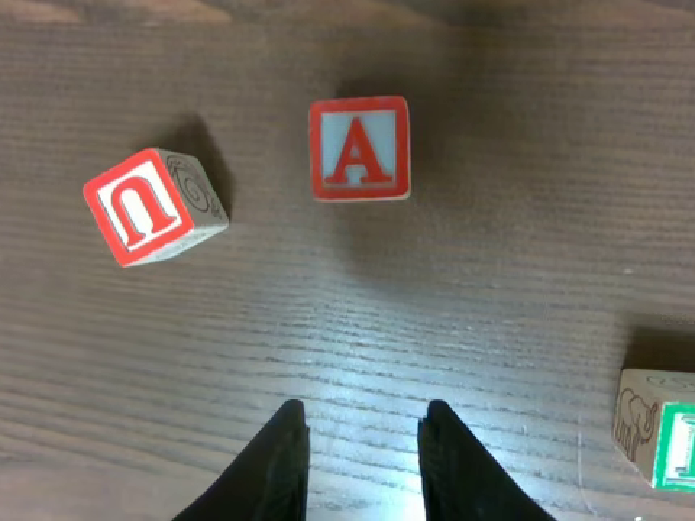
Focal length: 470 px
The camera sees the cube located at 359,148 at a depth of 14.2 cm.
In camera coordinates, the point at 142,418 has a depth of 19.6 cm.
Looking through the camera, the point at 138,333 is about 19.3 cm away.
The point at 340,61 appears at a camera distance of 17.0 cm.
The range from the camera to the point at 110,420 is 19.9 cm.
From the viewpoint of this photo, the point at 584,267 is 16.5 cm away.
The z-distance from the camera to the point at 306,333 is 18.2 cm.
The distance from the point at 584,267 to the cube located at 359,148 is 9.1 cm.
